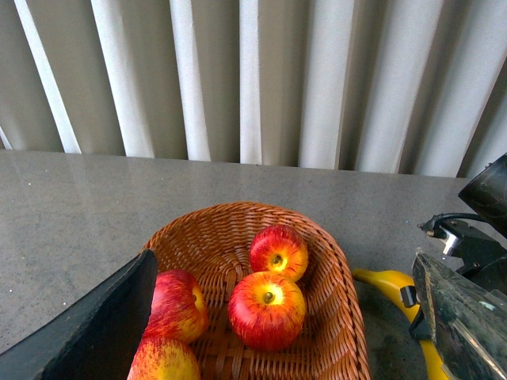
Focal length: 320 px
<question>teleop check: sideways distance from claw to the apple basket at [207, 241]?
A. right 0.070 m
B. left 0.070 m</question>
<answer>B. left 0.070 m</answer>
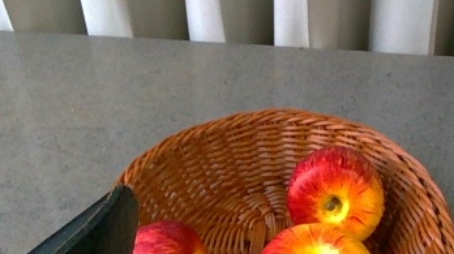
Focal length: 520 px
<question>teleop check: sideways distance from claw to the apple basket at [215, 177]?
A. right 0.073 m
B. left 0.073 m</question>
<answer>B. left 0.073 m</answer>
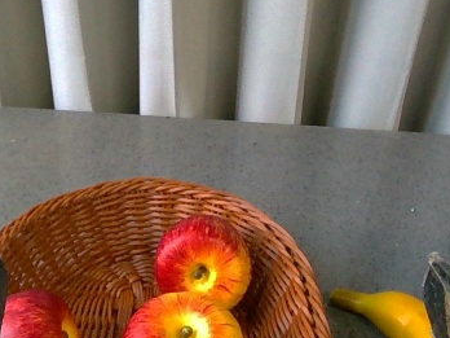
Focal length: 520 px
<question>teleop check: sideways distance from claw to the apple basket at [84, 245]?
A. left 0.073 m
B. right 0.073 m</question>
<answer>A. left 0.073 m</answer>
